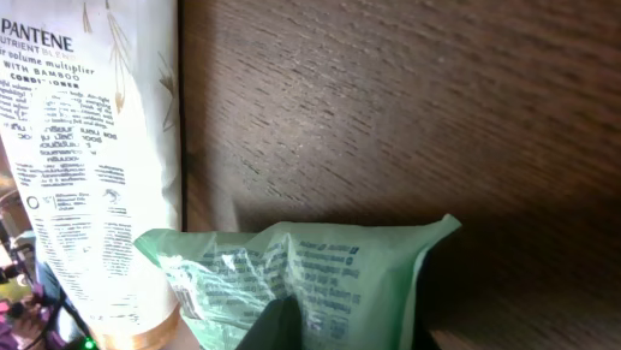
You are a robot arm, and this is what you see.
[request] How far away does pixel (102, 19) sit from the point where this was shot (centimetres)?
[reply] around 11.6 cm
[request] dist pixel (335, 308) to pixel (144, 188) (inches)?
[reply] around 4.3 in
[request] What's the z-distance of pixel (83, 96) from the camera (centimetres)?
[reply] around 13.0 cm
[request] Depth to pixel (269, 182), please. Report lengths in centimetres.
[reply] around 12.4 cm
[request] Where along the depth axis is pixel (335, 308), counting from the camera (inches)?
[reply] around 3.1 in
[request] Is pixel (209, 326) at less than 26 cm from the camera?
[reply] yes
